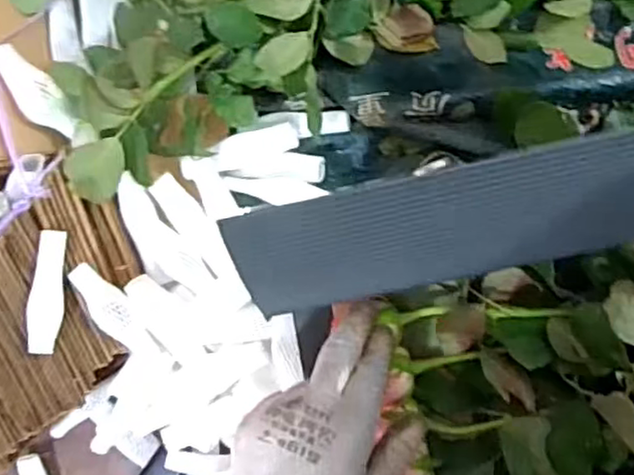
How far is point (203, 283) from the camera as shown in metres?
0.513

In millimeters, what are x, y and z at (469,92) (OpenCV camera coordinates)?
(111, -105, 465)

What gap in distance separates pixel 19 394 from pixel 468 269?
1.222 feet

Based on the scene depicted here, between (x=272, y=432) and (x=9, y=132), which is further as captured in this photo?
(x=9, y=132)

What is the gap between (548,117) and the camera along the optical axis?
426mm

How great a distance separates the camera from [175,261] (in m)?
0.520

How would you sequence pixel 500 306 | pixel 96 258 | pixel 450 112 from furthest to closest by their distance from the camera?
pixel 96 258 → pixel 450 112 → pixel 500 306

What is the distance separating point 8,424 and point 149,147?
240mm

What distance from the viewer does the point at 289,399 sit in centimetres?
37.7

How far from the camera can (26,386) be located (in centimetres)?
52.6

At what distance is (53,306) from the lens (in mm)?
515

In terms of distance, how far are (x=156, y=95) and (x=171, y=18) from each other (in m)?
0.057

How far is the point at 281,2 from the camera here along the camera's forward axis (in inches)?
18.67

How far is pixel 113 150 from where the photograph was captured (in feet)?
1.605

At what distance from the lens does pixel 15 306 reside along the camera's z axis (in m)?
0.532

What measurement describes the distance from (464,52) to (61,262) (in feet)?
1.134

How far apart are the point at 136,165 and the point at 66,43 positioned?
136 millimetres

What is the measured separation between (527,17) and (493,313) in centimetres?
23.1

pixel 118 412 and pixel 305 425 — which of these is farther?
pixel 118 412

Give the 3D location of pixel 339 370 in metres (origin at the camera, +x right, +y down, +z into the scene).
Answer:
(0.014, 0.075, 0.374)

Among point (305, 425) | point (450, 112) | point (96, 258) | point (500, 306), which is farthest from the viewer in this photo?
point (96, 258)

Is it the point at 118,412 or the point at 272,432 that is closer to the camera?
the point at 272,432

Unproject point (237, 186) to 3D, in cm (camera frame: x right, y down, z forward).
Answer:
(-6.0, -4.0, 50.9)
